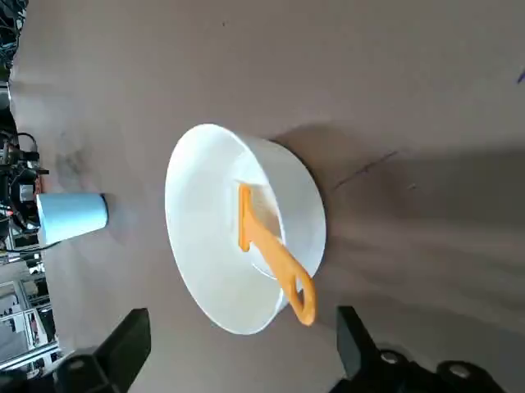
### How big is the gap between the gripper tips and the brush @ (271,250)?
From the end effector fingertips to the brush @ (271,250) it is 1.4in.

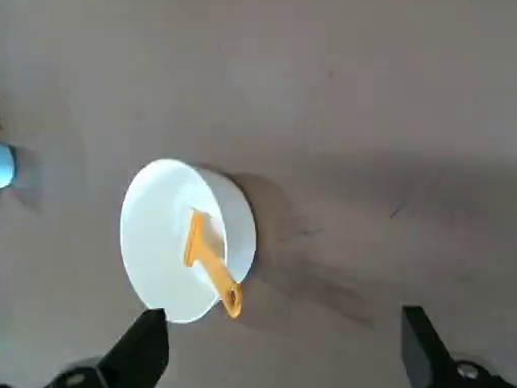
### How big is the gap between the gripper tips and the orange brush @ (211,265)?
From the end effector fingertips to the orange brush @ (211,265) it is 5.2in.

